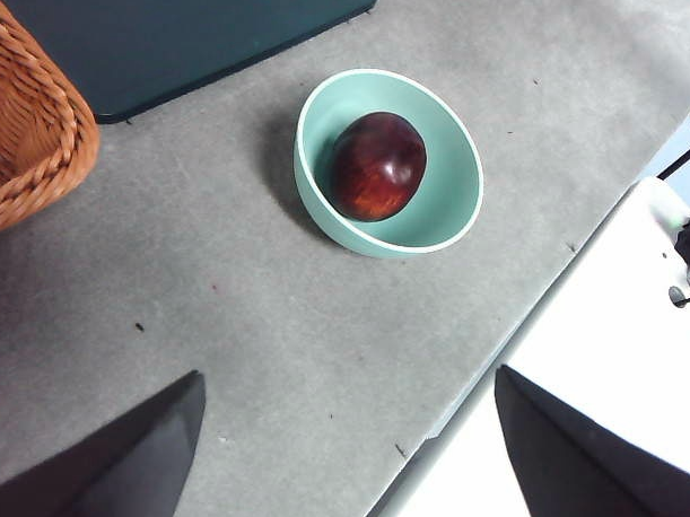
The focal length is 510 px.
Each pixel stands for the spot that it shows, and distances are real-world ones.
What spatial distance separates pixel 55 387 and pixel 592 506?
9.44 inches

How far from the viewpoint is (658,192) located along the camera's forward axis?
0.47 metres

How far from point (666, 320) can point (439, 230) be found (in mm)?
232

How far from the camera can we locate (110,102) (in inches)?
11.69

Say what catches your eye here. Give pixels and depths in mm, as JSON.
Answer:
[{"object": "bowl", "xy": [456, 157], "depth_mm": 335}]

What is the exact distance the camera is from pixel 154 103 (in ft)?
1.02

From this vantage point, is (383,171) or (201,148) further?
(201,148)

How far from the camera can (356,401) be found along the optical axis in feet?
0.97

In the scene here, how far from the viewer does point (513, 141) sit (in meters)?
0.42

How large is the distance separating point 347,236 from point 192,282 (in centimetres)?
8.9

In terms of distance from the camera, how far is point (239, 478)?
0.26m

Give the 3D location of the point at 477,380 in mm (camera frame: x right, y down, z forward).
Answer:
(86, 80, 335)

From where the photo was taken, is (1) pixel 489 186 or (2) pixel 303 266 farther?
(1) pixel 489 186

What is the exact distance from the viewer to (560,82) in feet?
1.56

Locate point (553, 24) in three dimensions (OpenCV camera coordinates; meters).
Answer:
(0.206, -0.231, 0.506)

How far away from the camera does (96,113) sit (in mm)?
290

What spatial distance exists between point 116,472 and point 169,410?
18mm

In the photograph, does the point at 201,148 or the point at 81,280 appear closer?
the point at 81,280
